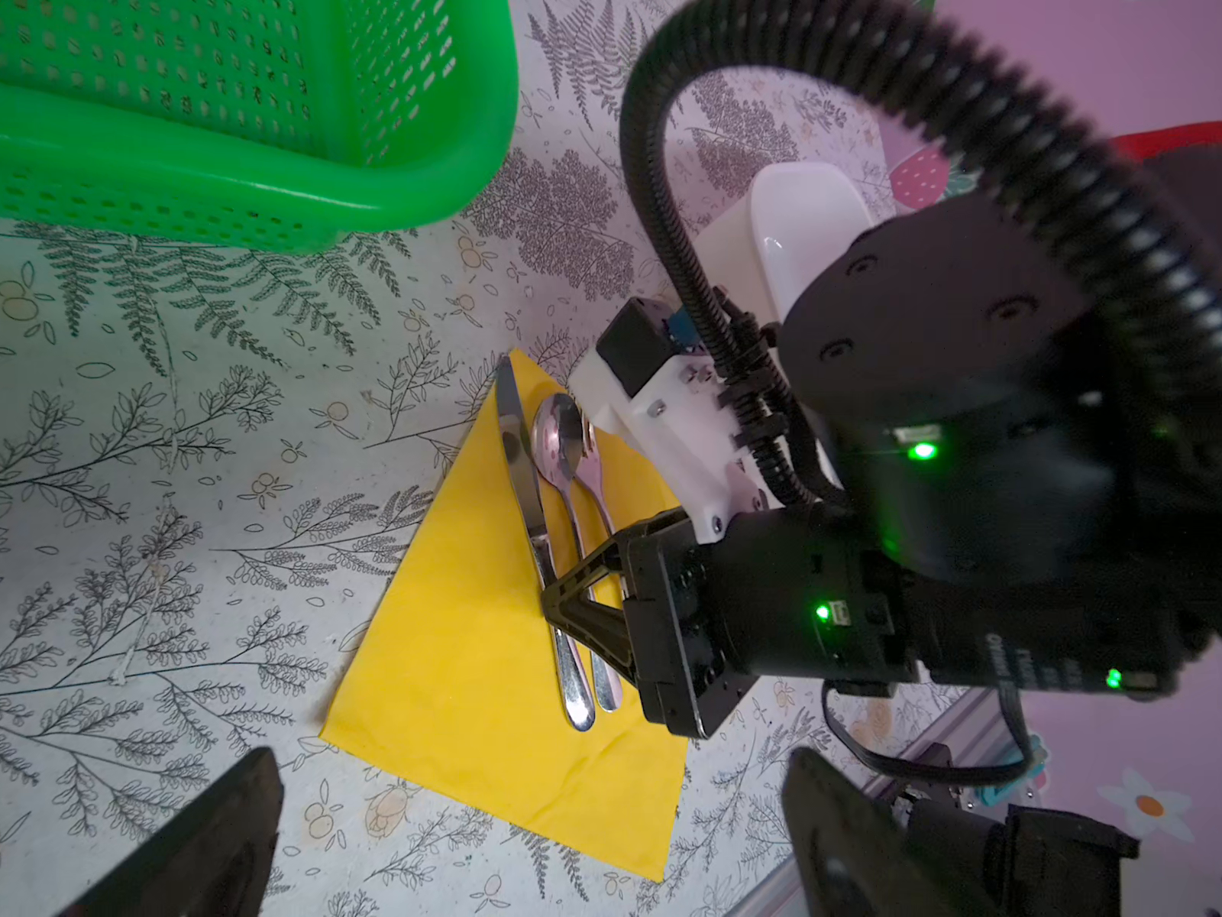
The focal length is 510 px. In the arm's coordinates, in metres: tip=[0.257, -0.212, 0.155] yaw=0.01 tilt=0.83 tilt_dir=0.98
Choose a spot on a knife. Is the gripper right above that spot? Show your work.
Knife: pixel (580, 708)
Going straight down, the gripper lands at: (349, 675)
Gap right in the picture ≈ 0.119 m
Gap up in the picture ≈ -0.026 m
Picture right, in the arm's axes = (cos(yaw), sin(yaw)) = (cos(0.01), sin(0.01)) = (1.000, 0.010)
Picture up, in the arm's axes = (-sin(yaw), cos(yaw)) = (-0.010, 1.000)
Move = gap right × picture right + gap up × picture up = 0.119 × (1.000, 0.010) + (-0.026) × (-0.010, 1.000) = (0.119, -0.025) m
Goal = tip + move = (0.257, -0.212) + (0.119, -0.025) = (0.376, -0.237) m
Length of the move = √(0.119² + (-0.025)²) = 0.122 m
Lined up (within 0.02 m)? 0.122 ≥ 0.02, so no
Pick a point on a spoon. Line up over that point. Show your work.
Spoon: pixel (559, 425)
Going straight down, the gripper lands at: (349, 675)
Gap right in the picture ≈ 0.096 m
Gap up in the picture ≈ 0.111 m
Picture right, in the arm's axes = (cos(yaw), sin(yaw)) = (cos(0.01), sin(0.01)) = (1.000, 0.010)
Picture up, in the arm's axes = (-sin(yaw), cos(yaw)) = (-0.010, 1.000)
Move = gap right × picture right + gap up × picture up = 0.096 × (1.000, 0.010) + 0.111 × (-0.010, 1.000) = (0.095, 0.112) m
Goal = tip + move = (0.257, -0.212) + (0.095, 0.112) = (0.352, -0.100) m
Length of the move = √(0.095² + 0.112²) = 0.147 m
Lined up to begin with (within 0.02 m)? 0.147 ≥ 0.02, so no
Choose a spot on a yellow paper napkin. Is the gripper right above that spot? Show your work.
Yellow paper napkin: pixel (447, 704)
Going straight down, the gripper lands at: (349, 675)
Gap right in the picture ≈ 0.044 m
Gap up in the picture ≈ -0.016 m
Picture right, in the arm's axes = (cos(yaw), sin(yaw)) = (cos(0.01), sin(0.01)) = (1.000, 0.010)
Picture up, in the arm's axes = (-sin(yaw), cos(yaw)) = (-0.010, 1.000)
Move = gap right × picture right + gap up × picture up = 0.044 × (1.000, 0.010) + (-0.016) × (-0.010, 1.000) = (0.044, -0.016) m
Goal = tip + move = (0.257, -0.212) + (0.044, -0.016) = (0.301, -0.228) m
Length of the move = √(0.044² + (-0.016)²) = 0.047 m
Lined up (within 0.02 m)? 0.047 ≥ 0.02, so no
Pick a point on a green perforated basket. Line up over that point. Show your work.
Green perforated basket: pixel (279, 125)
Going straight down, the gripper lands at: (349, 675)
Gap right in the picture ≈ -0.045 m
Gap up in the picture ≈ 0.219 m
Picture right, in the arm's axes = (cos(yaw), sin(yaw)) = (cos(0.01), sin(0.01)) = (1.000, 0.010)
Picture up, in the arm's axes = (-sin(yaw), cos(yaw)) = (-0.010, 1.000)
Move = gap right × picture right + gap up × picture up = -0.045 × (1.000, 0.010) + 0.219 × (-0.010, 1.000) = (-0.047, 0.219) m
Goal = tip + move = (0.257, -0.212) + (-0.047, 0.219) = (0.210, 0.007) m
Length of the move = √((-0.047)² + 0.219²) = 0.224 m
Lined up to begin with (within 0.02 m)? 0.224 ≥ 0.02, so no
